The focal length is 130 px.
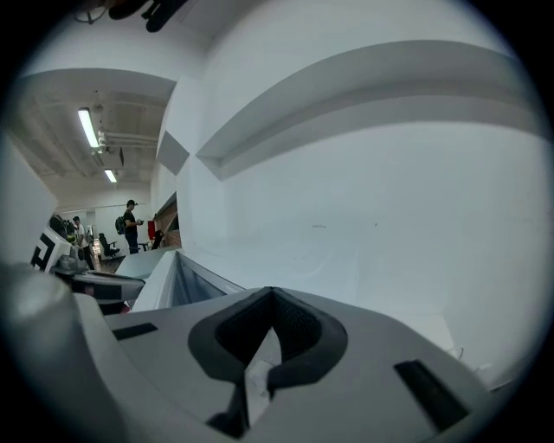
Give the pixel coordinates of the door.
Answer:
[154,285]

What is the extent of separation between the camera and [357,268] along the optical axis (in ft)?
1.167

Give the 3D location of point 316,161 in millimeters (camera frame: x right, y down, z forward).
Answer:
(136, -202, 406)

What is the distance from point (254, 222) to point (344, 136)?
0.495 meters

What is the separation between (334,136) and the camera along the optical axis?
357 millimetres

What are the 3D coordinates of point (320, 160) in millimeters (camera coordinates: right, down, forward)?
(148, -202, 397)

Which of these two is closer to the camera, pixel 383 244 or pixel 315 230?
pixel 383 244

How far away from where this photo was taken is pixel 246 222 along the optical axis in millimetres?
647

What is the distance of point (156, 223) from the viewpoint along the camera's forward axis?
2.977 metres

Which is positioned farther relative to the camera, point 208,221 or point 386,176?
point 208,221

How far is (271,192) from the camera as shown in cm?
53.3

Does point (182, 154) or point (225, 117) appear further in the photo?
point (182, 154)

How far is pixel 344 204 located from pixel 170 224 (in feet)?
4.218

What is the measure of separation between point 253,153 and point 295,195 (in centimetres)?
31.2

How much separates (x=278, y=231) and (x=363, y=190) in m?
0.341

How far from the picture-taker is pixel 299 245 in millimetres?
475

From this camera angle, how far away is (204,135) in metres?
0.546

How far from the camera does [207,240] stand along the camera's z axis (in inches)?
26.92
